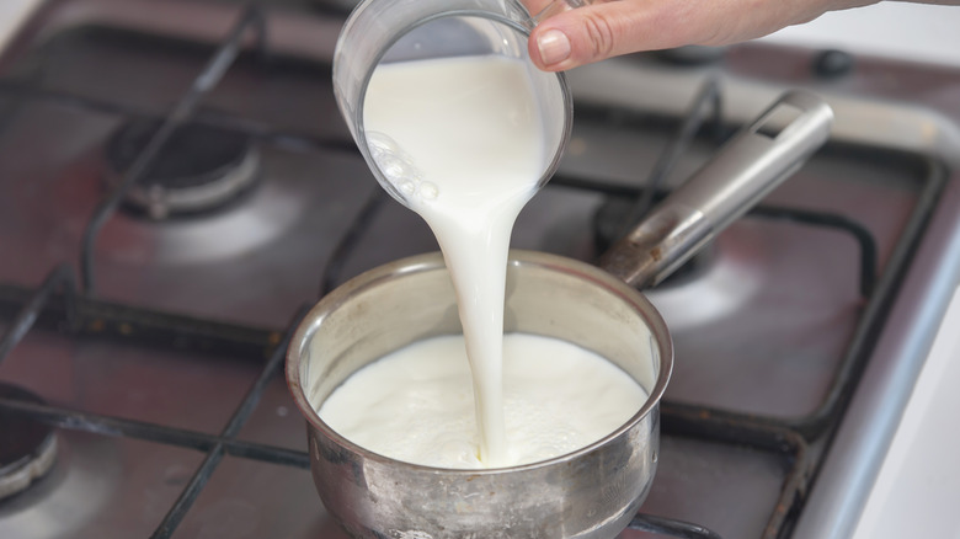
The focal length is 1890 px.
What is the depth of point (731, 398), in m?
0.825
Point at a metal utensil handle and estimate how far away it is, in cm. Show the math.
Position in the image: (721, 190)
Endpoints: (618, 276), (825, 103)
Span in the image = sqrt((825 - 618)^2 + (276 - 103)^2) = 270 px
True span ≈ 11.4 cm
Depth = focal length * true span / span in the image = 1890 * 11.4 / 270 = 79.8 cm
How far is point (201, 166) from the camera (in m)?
0.940
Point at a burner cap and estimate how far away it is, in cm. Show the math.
Position in the image: (184, 167)
Endpoints: (107, 164), (259, 170)
Span in the image = sqrt((259 - 107)^2 + (170 - 164)^2) = 152 px
True span ≈ 7.6 cm
Depth = focal length * true span / span in the image = 1890 * 7.6 / 152 = 94.5 cm
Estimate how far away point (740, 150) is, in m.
0.811
